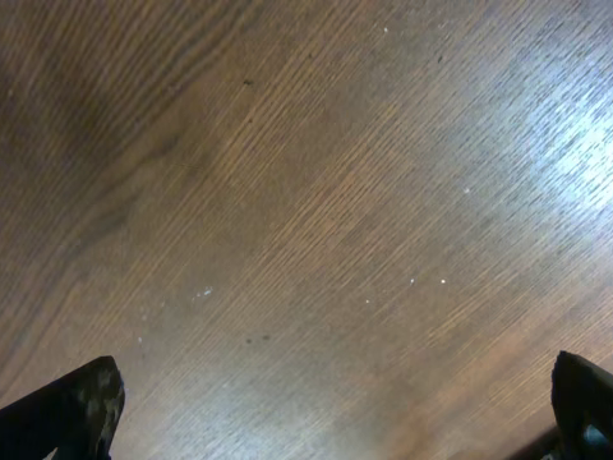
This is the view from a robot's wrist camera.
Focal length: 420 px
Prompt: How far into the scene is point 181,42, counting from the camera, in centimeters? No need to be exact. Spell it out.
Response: Nineteen centimetres.

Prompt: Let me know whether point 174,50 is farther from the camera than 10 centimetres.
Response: Yes.

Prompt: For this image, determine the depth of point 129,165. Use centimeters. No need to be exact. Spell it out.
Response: Twenty-one centimetres.

